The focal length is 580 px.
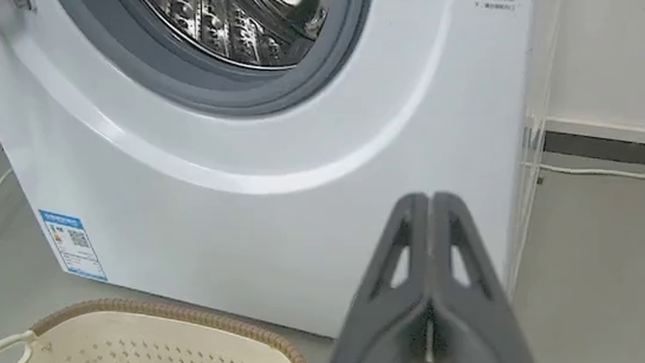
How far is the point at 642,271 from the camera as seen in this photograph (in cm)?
76.6

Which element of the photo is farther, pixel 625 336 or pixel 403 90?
pixel 625 336

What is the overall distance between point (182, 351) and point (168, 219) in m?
0.15

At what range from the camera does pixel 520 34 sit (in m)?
0.40

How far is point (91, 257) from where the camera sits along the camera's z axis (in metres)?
0.81

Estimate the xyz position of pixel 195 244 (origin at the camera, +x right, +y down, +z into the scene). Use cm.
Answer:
(-14.4, 7.2, 70.2)

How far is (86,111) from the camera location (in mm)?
663

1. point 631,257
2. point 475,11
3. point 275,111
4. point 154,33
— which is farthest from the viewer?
point 631,257

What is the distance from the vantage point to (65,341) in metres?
0.63

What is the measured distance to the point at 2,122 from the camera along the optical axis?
720 mm

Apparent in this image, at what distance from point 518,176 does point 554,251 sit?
1.329 ft

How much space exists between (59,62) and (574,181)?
0.78 m

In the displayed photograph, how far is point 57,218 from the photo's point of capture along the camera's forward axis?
789 millimetres

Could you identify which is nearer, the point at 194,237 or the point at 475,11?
the point at 475,11

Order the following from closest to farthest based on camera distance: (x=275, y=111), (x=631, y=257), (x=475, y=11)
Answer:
(x=475, y=11) < (x=275, y=111) < (x=631, y=257)

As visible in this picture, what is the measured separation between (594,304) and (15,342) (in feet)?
2.17

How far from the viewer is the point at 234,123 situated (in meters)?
0.60

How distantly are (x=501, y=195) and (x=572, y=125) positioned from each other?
0.58 m

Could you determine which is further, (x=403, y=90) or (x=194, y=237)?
(x=194, y=237)

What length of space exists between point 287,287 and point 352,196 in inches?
6.97

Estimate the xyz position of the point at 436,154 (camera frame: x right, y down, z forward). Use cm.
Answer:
(9.8, -2.4, 49.1)

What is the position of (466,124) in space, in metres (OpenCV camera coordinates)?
(0.117, -0.047, 0.462)

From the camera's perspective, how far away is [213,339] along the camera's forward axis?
23.70 inches
